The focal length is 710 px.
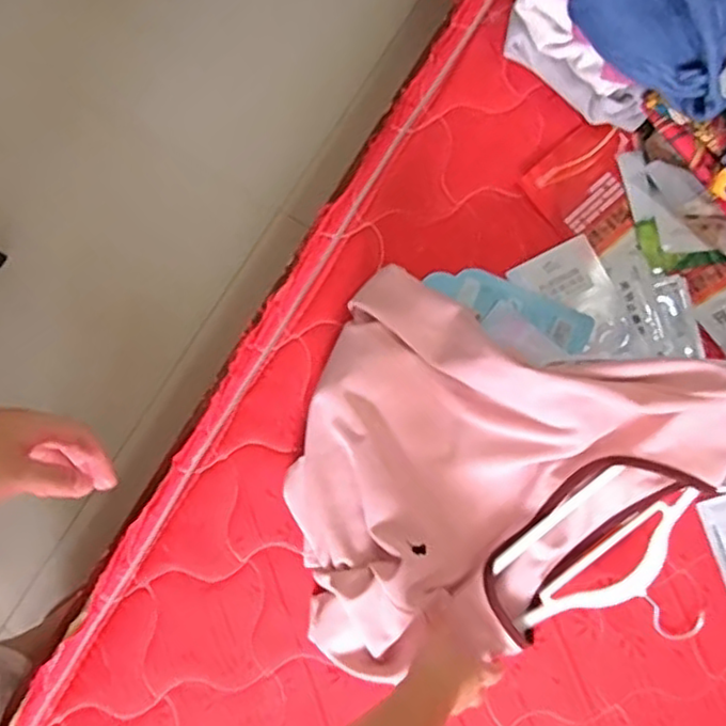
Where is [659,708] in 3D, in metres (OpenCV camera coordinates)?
(0.296, 0.345, 0.718)

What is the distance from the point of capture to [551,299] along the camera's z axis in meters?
0.785

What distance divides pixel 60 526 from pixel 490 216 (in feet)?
2.726

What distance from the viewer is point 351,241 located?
2.604 ft

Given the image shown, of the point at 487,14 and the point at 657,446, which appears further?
the point at 487,14

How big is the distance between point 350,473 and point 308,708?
23.8 cm

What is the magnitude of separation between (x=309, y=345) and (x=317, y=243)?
115 millimetres

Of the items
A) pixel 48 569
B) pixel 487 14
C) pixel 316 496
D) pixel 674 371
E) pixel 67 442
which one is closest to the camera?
pixel 67 442

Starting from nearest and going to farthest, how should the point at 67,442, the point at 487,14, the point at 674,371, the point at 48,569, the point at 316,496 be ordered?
the point at 67,442 < the point at 674,371 < the point at 316,496 < the point at 487,14 < the point at 48,569

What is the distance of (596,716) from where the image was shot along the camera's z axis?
717 mm

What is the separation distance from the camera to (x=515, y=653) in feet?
2.337

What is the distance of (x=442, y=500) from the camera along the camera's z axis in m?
0.714

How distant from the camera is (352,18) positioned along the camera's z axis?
1.269m

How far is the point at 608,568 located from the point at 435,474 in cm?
19.1

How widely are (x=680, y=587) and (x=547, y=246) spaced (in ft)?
1.261

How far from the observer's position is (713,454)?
0.652 m

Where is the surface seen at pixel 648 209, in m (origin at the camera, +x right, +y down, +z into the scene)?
(0.317, -0.170, 0.786)

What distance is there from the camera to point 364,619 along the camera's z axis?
0.670 m

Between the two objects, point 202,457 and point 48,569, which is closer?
point 202,457

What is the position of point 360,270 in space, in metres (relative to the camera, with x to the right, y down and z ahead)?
(-0.003, -0.103, 0.792)

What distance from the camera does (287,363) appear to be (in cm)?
77.1

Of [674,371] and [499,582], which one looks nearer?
[674,371]

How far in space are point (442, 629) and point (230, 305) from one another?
68.8cm
